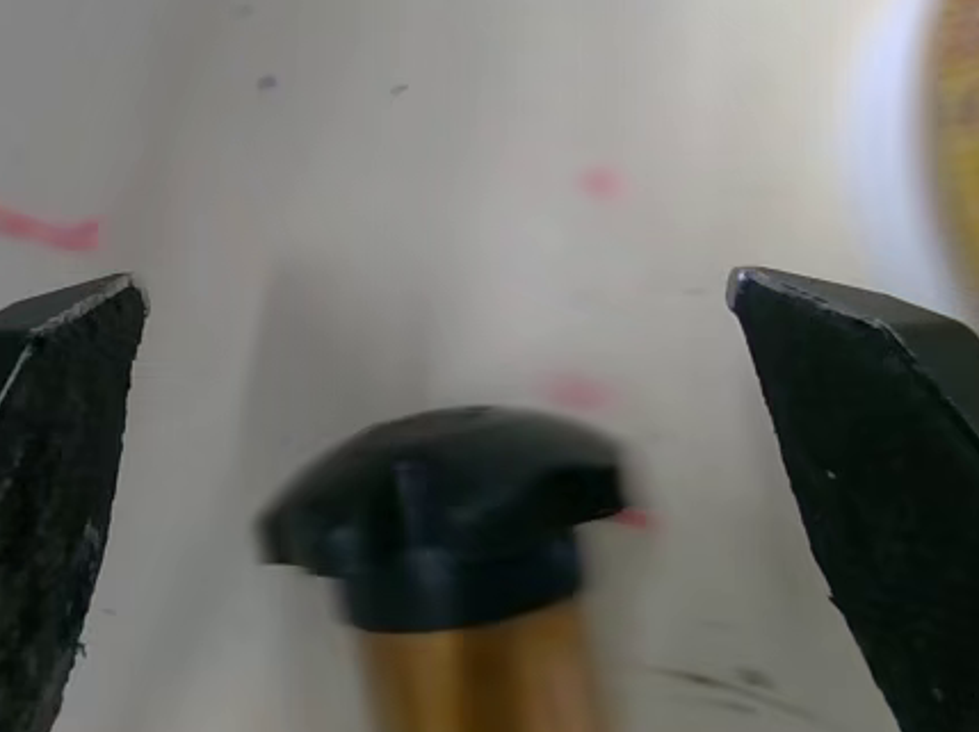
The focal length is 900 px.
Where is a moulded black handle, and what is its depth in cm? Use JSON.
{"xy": [441, 514], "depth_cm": 10.1}
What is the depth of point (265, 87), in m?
0.144
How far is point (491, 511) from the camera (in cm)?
10.1
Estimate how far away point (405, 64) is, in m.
0.150
